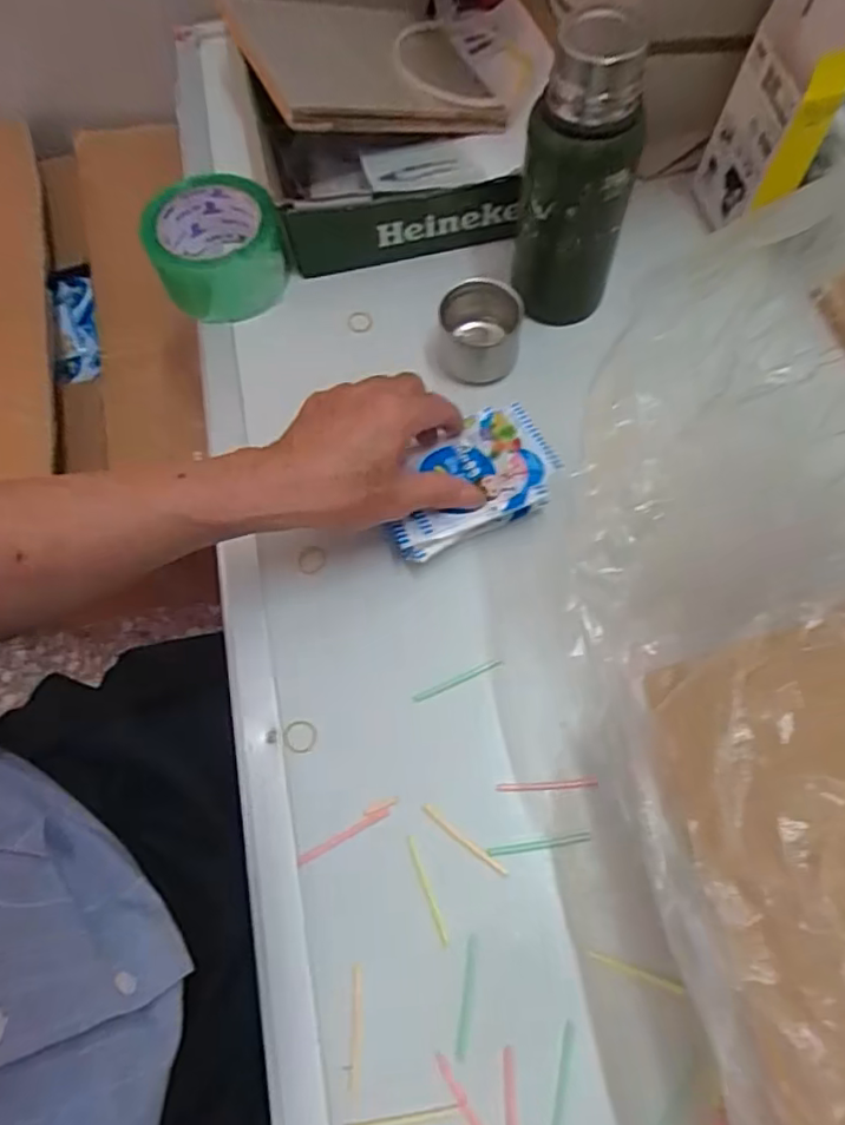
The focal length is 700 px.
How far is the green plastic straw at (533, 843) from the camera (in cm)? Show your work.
Edge pixels: (488, 852), (590, 835)
Physical span ≈ 6.1 cm
Apparent span = sqrt((590 - 488)^2 + (852 - 835)^2) = 103 px
Distance = focal length * physical span / apparent span = 700 * 6.1 / 103 = 41.5 cm
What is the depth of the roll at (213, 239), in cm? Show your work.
Edge pixels: (215, 173), (215, 324)
Physical span ≈ 12.3 cm
Apparent span = 324 - 173 = 151 px
Distance = focal length * physical span / apparent span = 700 * 12.3 / 151 = 57.0 cm
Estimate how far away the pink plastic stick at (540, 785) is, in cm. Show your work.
Edge pixels: (496, 789), (595, 783)
Physical span ≈ 6.1 cm
Apparent span = sqrt((595 - 496)^2 + (789 - 783)^2) = 99 px
Distance = focal length * physical span / apparent span = 700 * 6.1 / 99 = 43.1 cm
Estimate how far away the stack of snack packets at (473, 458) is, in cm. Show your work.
Edge pixels: (388, 533), (552, 451)
Physical span ≈ 12.7 cm
Apparent span = sqrt((552 - 388)^2 + (533 - 451)^2) = 183 px
Distance = focal length * physical span / apparent span = 700 * 12.7 / 183 = 48.6 cm
